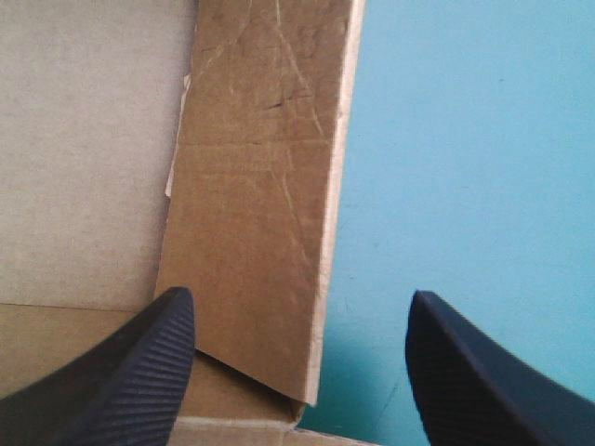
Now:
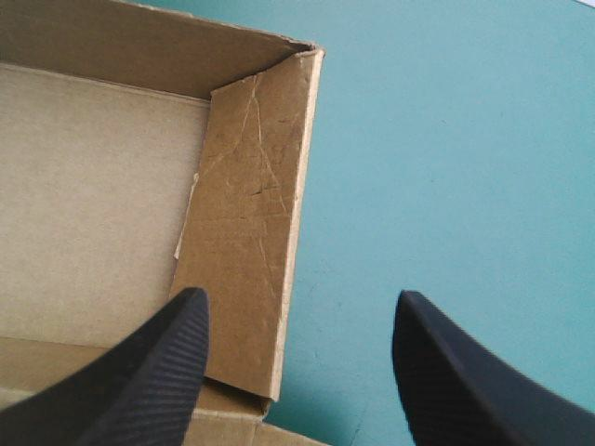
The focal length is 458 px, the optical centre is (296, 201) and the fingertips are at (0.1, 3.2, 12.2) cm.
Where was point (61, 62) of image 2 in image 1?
out of view
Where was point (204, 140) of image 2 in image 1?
[194, 25]
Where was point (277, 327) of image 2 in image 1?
[313, 308]
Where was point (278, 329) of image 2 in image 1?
[314, 310]
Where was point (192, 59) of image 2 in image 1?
out of view
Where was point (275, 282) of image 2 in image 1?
[308, 242]
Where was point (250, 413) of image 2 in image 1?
[277, 418]
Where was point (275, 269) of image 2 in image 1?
[308, 224]
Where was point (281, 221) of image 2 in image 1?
[315, 151]
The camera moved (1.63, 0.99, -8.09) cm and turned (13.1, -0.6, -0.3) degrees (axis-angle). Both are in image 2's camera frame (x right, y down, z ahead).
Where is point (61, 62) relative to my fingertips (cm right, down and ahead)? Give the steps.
In image 1: out of view, so can't triangulate
Depth by eye ~ 29.9 cm
Right of the camera ~ -15.1 cm
Down from the camera ~ -9.0 cm
Offset = (right, down, depth) - fingertips = (-15.1, -9.0, 29.9) - (0.1, 3.2, 12.2) = (-15.2, -12.2, 17.7) cm
Would the fingertips close on that exact spot? no
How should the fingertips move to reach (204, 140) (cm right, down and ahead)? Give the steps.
In image 1: (194, 25)
Lens distortion: small
Corrected for the turn = (194, 25) rotated by (-13.1, 0.6, 0.3) degrees = (205, 137)
Parallax in y = 137 - 140 = -3 px, too small to triangulate
Depth by eye ~ 32.1 cm
Right of the camera = (x - centre x) * depth / focal length = (204 - 296) * 32.1 / 458 = -6.4 cm
Down from the camera = (y - centre y) * depth / focal length = (140 - 201) * 32.1 / 458 = -4.3 cm
Offset = (right, down, depth) - fingertips = (-6.4, -4.3, 32.1) - (0.1, 3.2, 12.2) = (-6.5, -7.5, 19.9) cm
Would the fingertips close on that exact spot? no
